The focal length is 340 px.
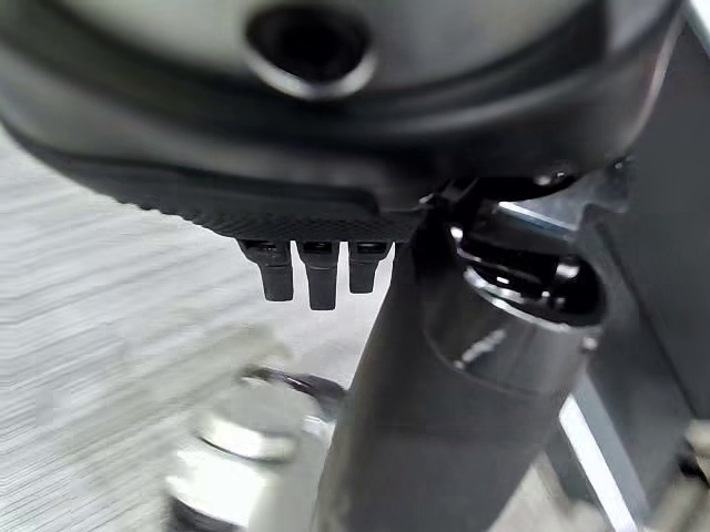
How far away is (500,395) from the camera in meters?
0.081

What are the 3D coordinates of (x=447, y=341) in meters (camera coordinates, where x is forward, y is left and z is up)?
(0.082, -0.019, -0.015)

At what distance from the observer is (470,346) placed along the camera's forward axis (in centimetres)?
7.9

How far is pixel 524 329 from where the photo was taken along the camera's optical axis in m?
0.074

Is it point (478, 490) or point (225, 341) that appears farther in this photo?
point (225, 341)

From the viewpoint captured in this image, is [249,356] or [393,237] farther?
[249,356]

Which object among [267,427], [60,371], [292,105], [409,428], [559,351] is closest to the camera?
[292,105]

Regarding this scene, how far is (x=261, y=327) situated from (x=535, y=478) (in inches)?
29.93

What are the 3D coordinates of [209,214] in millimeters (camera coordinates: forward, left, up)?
(72, 35, 14)

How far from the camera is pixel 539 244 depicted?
0.255 ft

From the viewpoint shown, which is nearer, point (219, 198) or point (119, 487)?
point (219, 198)

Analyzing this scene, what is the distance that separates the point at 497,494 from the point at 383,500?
32 millimetres

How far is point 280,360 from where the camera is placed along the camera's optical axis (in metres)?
0.607

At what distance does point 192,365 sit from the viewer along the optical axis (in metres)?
0.556

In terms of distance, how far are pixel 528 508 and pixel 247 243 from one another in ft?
3.076

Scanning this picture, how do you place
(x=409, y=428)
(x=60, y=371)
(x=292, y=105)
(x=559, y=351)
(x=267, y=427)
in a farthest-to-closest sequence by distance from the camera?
(x=60, y=371)
(x=267, y=427)
(x=409, y=428)
(x=559, y=351)
(x=292, y=105)

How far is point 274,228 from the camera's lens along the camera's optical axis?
0.265ft

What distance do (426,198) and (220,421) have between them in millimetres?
234

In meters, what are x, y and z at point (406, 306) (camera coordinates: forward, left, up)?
(0.090, -0.010, -0.007)

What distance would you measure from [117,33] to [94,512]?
696 millimetres

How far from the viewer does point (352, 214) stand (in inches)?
2.85

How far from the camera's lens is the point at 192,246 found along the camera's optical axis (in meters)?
0.573

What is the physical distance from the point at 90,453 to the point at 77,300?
0.229 metres
